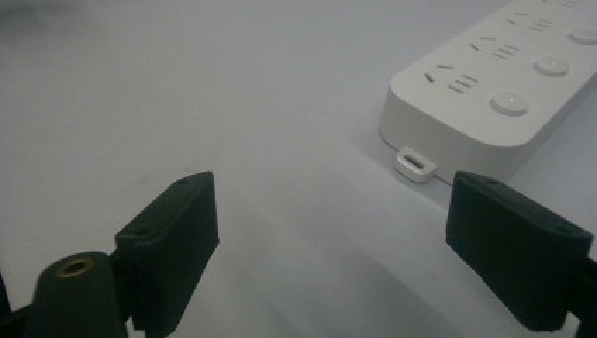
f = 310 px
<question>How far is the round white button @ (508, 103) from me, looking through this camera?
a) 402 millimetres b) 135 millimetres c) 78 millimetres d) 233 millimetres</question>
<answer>b) 135 millimetres</answer>
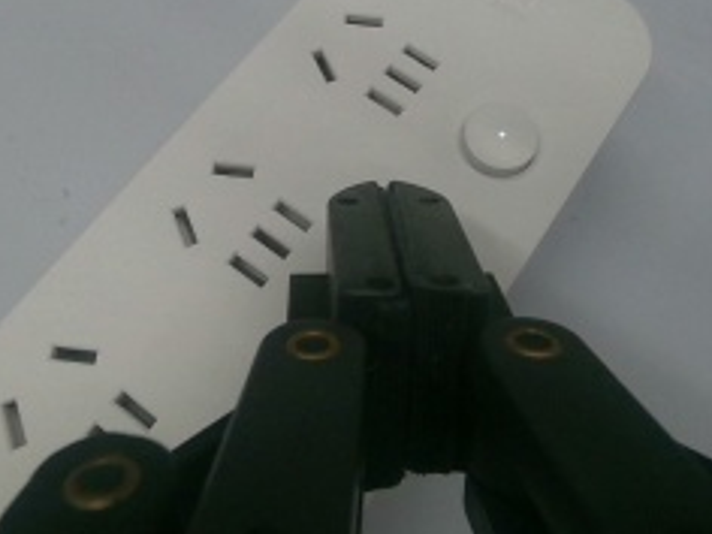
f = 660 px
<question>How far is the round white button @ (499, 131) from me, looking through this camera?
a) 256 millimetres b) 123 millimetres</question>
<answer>b) 123 millimetres</answer>
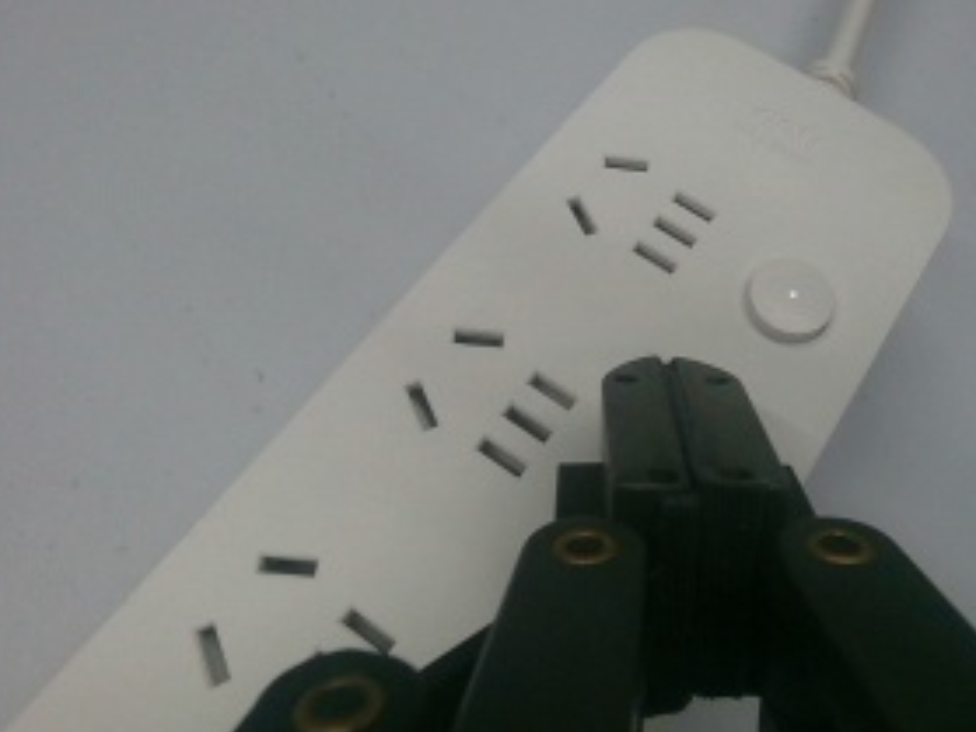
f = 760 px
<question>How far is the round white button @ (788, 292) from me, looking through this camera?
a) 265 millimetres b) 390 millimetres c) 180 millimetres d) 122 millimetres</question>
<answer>d) 122 millimetres</answer>
